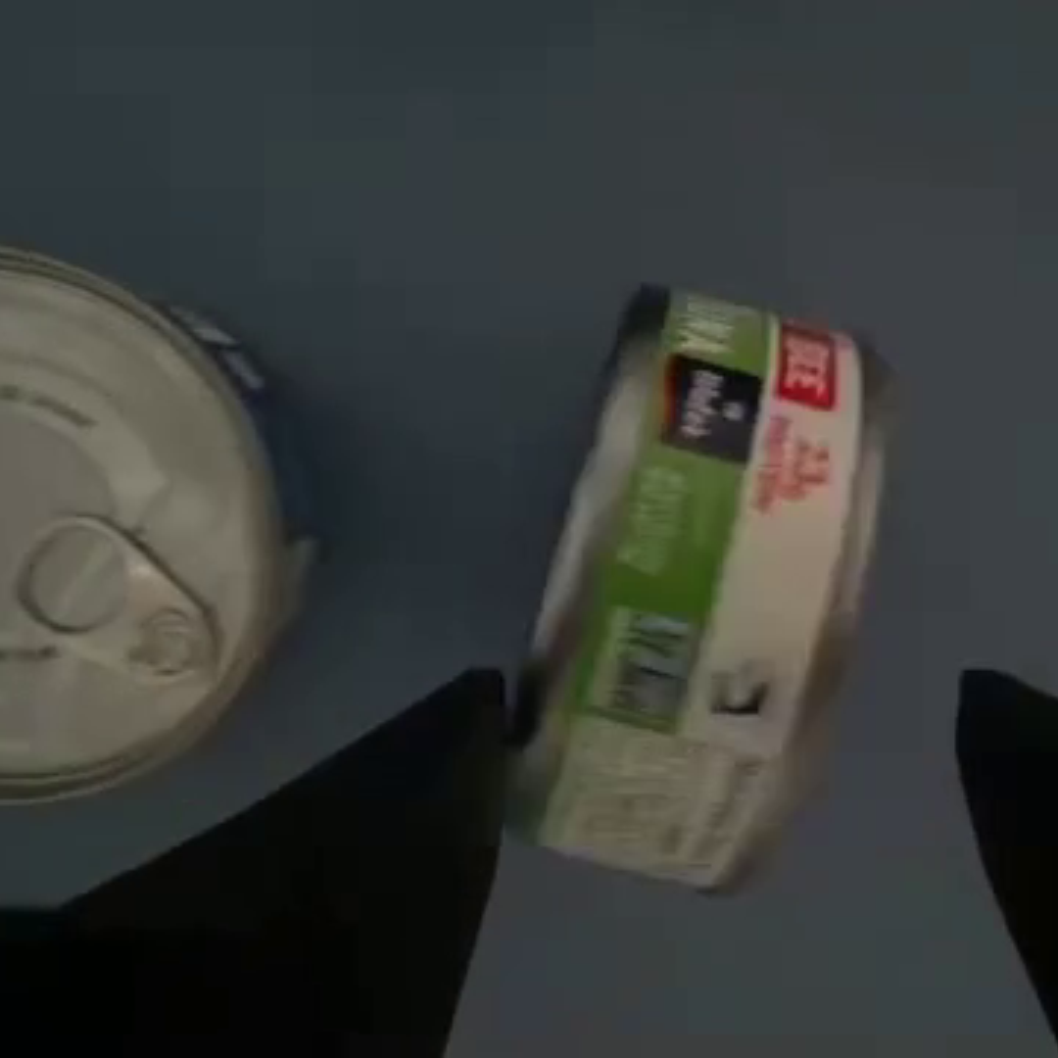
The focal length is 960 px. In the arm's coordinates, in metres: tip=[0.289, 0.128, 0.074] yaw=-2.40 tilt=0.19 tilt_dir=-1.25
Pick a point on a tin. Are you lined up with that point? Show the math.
Tin: pixel (10, 512)
Spot straight below the gripper: (740, 698)
Gap right in the image ~ -0.103 m
Gap up in the image ~ 0.015 m
Image right, in the arm's axes = (cos(yaw), sin(yaw)) = (cos(-2.40), sin(-2.40)) = (-0.737, -0.675)
Image up, in the arm's axes = (-sin(yaw), cos(yaw)) = (0.675, -0.737)
Move = gap right * image right + gap up * image up = -0.103 * (-0.737, -0.675) + 0.015 * (0.675, -0.737) = (0.086, 0.058) m
Goal = tip + move = (0.289, 0.128) + (0.086, 0.058) = (0.375, 0.186) m
Length of the move = sqrt(0.086**2 + 0.058**2) = 0.104 m
Lined up (within 0.02 m)? 0.104 >= 0.02, so no
